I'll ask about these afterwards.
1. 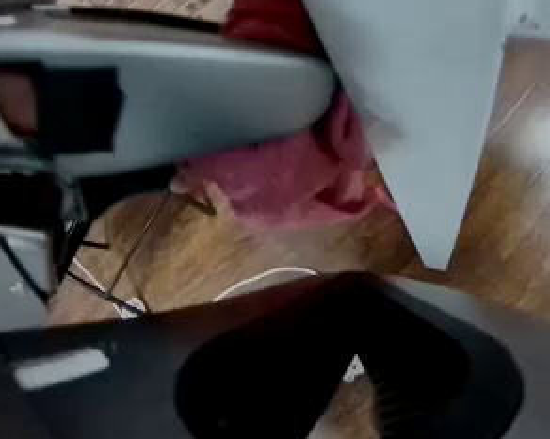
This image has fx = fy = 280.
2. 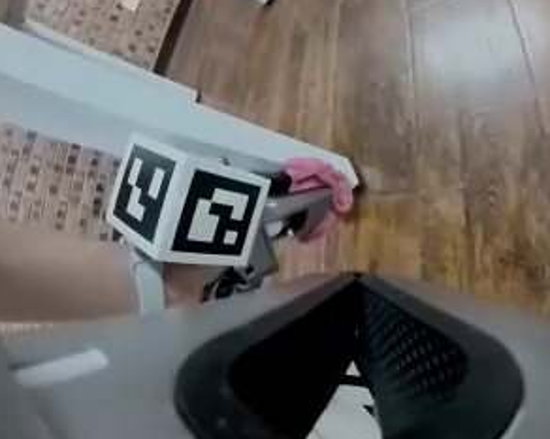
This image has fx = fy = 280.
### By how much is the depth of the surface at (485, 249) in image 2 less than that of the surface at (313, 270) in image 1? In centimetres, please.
53.0 cm

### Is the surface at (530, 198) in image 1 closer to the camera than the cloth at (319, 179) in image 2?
No

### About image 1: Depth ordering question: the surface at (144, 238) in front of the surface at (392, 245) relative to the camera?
No

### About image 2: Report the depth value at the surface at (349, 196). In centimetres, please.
33.1 cm

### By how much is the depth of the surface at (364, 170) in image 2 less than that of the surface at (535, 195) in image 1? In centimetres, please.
10.8 cm

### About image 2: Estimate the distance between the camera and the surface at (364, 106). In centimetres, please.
42.3 cm

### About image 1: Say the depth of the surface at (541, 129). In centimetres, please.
52.6 cm

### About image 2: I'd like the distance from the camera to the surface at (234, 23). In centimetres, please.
94.8 cm

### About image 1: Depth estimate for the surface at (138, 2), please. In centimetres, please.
80.5 cm

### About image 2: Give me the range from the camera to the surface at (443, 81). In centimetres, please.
31.0 cm

